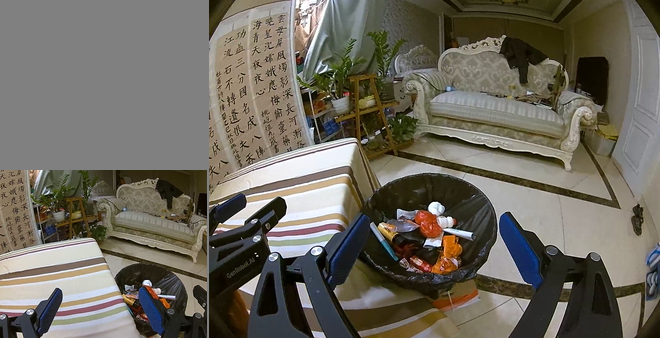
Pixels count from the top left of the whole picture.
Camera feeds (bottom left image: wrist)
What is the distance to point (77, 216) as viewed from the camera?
127.7cm

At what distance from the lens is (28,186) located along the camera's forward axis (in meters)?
0.736

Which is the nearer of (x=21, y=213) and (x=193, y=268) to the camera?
(x=21, y=213)

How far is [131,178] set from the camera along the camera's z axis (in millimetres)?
4169

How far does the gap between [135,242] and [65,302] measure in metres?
1.721

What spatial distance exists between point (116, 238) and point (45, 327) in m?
1.893

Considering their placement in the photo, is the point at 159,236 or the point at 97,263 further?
the point at 159,236

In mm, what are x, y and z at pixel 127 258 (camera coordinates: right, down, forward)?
(316, 53, 1429)

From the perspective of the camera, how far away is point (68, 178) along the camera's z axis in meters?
1.243

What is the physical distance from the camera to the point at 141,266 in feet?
1.430

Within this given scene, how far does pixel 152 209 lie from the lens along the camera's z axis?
5.834ft

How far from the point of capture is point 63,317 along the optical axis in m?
0.174

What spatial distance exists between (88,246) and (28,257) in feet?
0.799

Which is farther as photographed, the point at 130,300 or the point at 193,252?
the point at 193,252

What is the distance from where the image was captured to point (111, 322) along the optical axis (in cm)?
16.7

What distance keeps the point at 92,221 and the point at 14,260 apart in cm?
249.3

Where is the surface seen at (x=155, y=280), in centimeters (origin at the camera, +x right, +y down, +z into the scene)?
(22.4, 11.3, 42.0)
